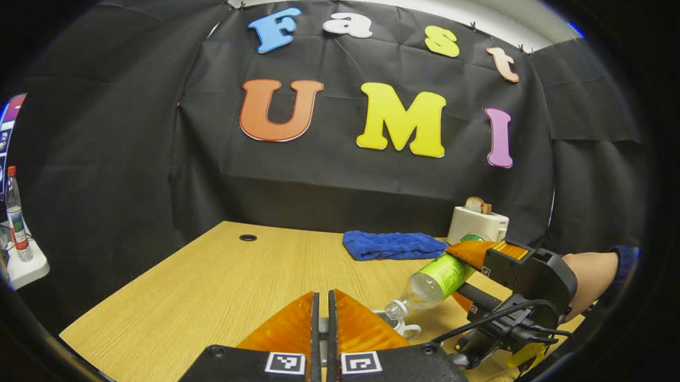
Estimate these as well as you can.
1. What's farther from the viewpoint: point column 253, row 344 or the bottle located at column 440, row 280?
The bottle located at column 440, row 280
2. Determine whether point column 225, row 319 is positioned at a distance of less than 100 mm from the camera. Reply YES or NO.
NO
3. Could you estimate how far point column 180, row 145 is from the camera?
Approximately 653 mm
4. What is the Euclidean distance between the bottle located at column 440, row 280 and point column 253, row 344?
Approximately 198 mm
